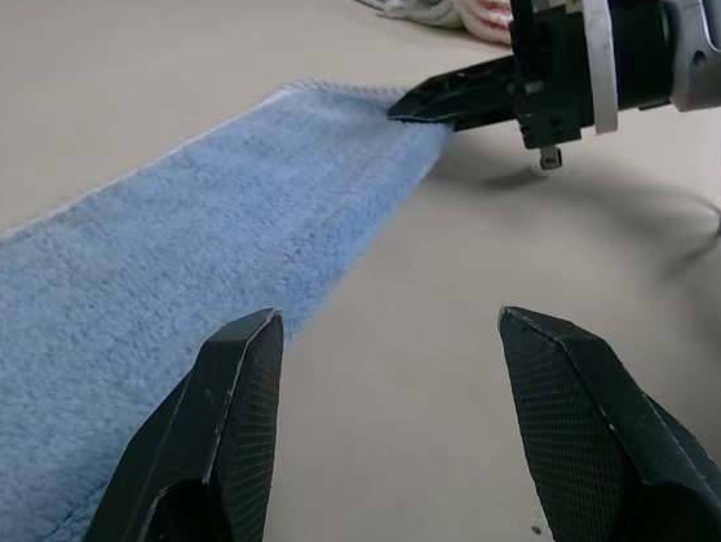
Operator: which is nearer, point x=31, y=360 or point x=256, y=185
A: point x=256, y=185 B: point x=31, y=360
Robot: B
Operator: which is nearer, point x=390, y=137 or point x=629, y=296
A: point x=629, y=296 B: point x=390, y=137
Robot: A
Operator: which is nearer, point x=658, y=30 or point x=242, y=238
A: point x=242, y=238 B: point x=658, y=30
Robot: A
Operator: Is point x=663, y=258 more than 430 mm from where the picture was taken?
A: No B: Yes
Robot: A
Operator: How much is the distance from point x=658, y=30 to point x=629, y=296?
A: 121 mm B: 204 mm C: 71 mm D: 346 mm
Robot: A
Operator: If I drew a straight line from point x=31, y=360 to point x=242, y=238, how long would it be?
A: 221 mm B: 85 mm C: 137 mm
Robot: B
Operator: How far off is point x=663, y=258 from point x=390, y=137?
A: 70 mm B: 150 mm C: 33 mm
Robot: B
